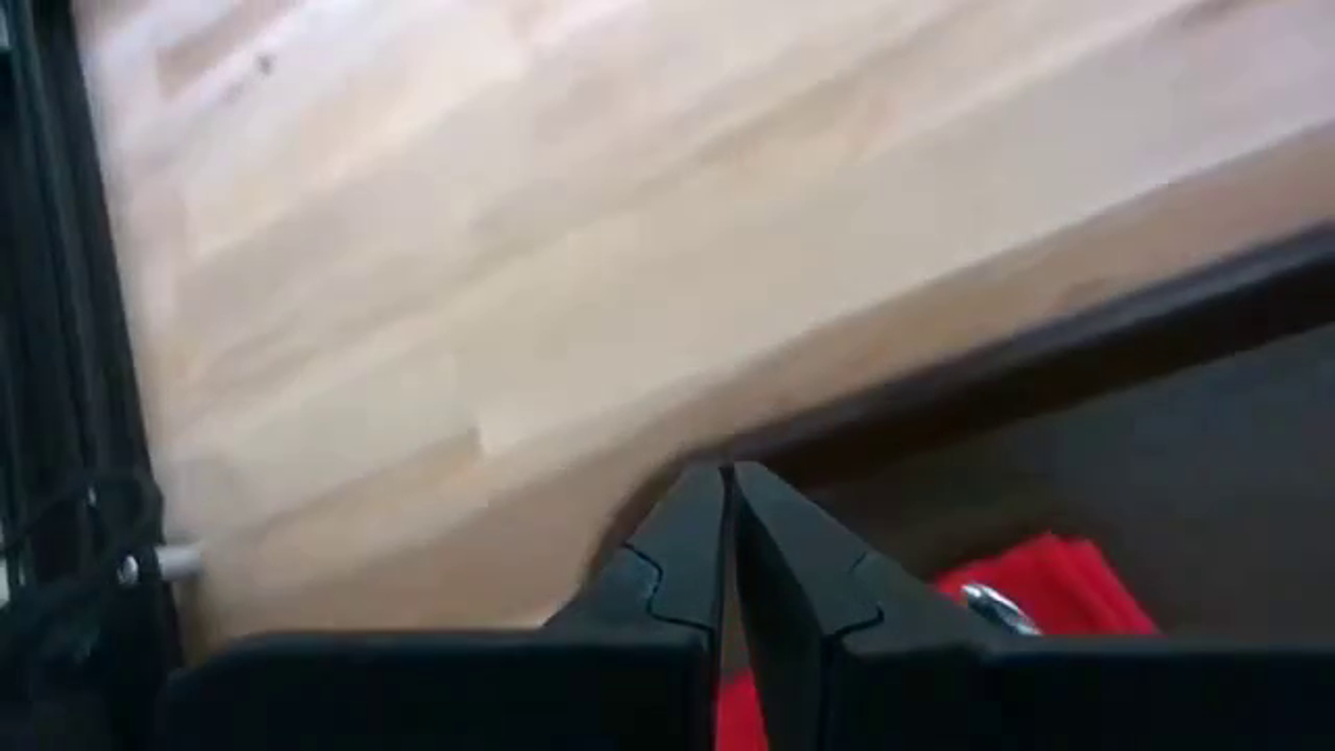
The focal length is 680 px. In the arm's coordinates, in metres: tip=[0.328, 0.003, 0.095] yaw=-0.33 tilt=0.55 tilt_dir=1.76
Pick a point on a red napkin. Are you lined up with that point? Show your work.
Red napkin: at (1054, 574)
Where the gripper would land: (802, 484)
Gap right in the picture ≈ 0.062 m
Gap up in the picture ≈ -0.022 m
Picture right, in the arm's axes = (cos(yaw), sin(yaw)) = (cos(-0.33), sin(-0.33)) = (0.946, -0.324)
Picture up, in the arm's axes = (-sin(yaw), cos(yaw)) = (0.324, 0.946)
Move = gap right × picture right + gap up × picture up = 0.062 × (0.946, -0.324) + (-0.022) × (0.324, 0.946) = (0.052, -0.041) m
Target = tip + move = (0.328, 0.003) + (0.052, -0.041) = (0.380, -0.038) m
Length of the move = √(0.052² + (-0.041)²) = 0.066 m
Lined up (within 0.02 m)? 0.066 ≥ 0.02, so no
